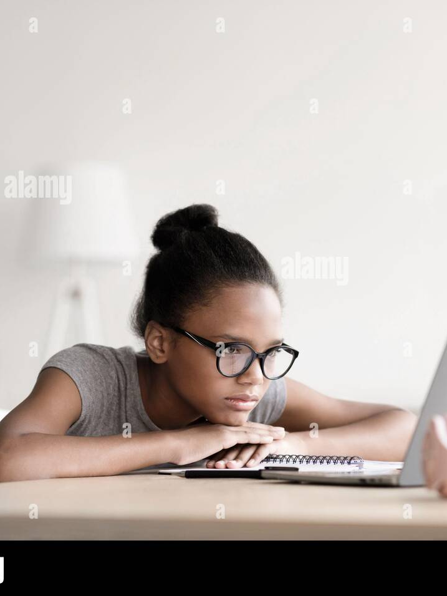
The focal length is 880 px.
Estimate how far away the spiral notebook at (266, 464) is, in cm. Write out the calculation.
Edge pixels: (157, 473), (363, 459)
Physical span parallel to the image plane ~ 27.5 cm
Span in pixels = sqrt((363 - 157)**2 + (473 - 459)**2) = 206 px
Distance = focal length * physical span / span in pixels = 880 * 27.5 / 206 = 117.5 cm
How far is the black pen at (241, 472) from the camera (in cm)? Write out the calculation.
Edge pixels: (183, 475), (298, 470)
Physical span parallel to the image plane ~ 13.8 cm
Span in pixels = sqrt((298 - 183)**2 + (475 - 470)**2) = 115 px
Distance = focal length * physical span / span in pixels = 880 * 13.8 / 115 = 105.6 cm
